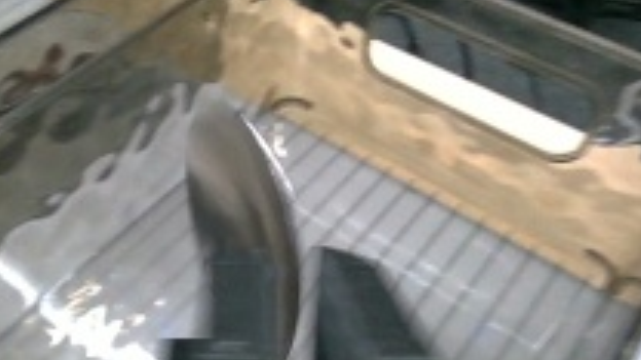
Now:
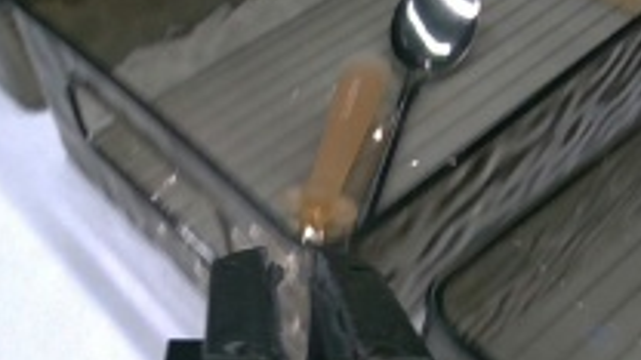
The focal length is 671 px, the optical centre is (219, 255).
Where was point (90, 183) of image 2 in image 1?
out of view
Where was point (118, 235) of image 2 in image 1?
out of view
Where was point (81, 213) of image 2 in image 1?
out of view
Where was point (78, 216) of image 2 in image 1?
out of view
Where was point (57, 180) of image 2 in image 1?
out of view
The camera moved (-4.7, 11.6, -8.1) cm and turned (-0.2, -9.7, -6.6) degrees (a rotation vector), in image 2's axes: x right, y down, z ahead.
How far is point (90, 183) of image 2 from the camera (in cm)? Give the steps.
Match in image 1: out of view, so can't triangulate
Depth ≈ 26.2 cm
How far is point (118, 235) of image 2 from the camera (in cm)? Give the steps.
Match in image 1: out of view, so can't triangulate
Depth ≈ 24.5 cm
